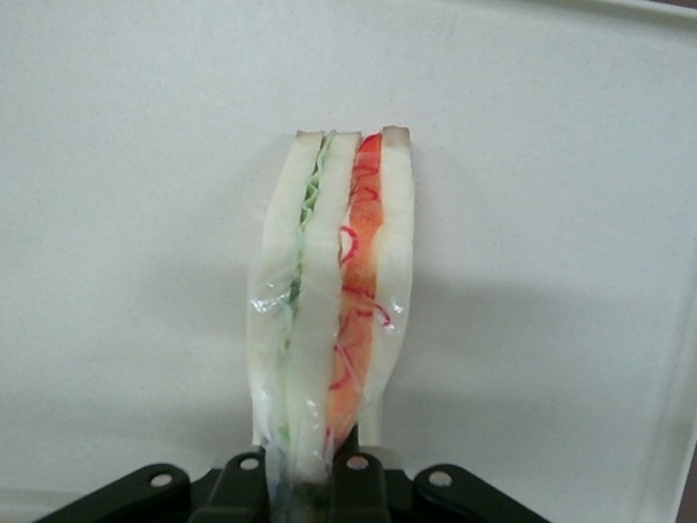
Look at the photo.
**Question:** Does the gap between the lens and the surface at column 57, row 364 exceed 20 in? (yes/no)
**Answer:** No.

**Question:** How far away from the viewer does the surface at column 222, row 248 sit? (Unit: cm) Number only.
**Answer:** 21.6

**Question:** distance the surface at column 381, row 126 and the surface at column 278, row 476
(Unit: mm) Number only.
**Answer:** 146

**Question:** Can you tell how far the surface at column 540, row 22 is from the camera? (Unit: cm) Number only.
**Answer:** 20.7

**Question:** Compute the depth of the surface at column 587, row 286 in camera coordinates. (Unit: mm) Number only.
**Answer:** 227

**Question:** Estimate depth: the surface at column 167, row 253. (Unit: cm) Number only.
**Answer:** 21.6

